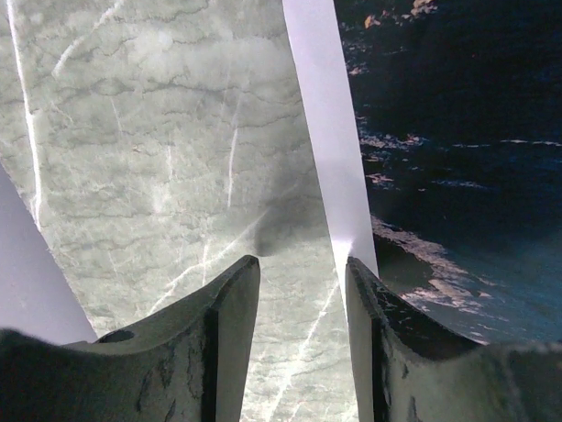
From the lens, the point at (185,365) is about 7 cm away.
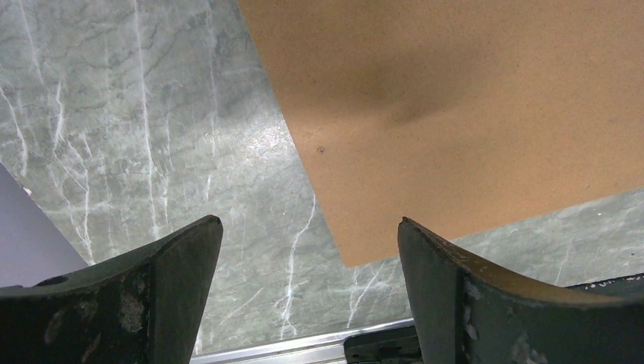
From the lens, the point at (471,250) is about 25 cm away.
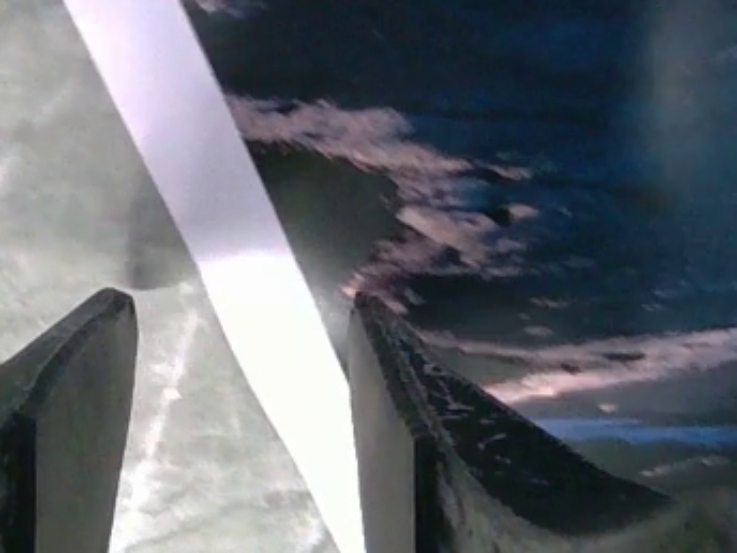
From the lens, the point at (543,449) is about 9 cm away.
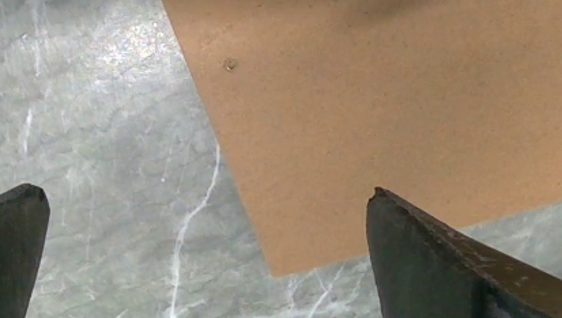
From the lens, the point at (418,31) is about 20 cm away.
